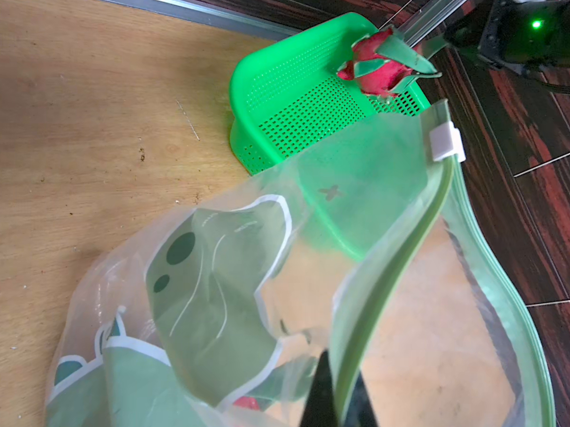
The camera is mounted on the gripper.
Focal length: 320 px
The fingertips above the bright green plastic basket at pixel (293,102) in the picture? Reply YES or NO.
NO

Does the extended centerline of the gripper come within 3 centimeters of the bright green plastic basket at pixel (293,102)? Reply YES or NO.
NO

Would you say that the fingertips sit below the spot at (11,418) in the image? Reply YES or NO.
NO

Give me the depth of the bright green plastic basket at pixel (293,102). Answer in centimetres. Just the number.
48.8

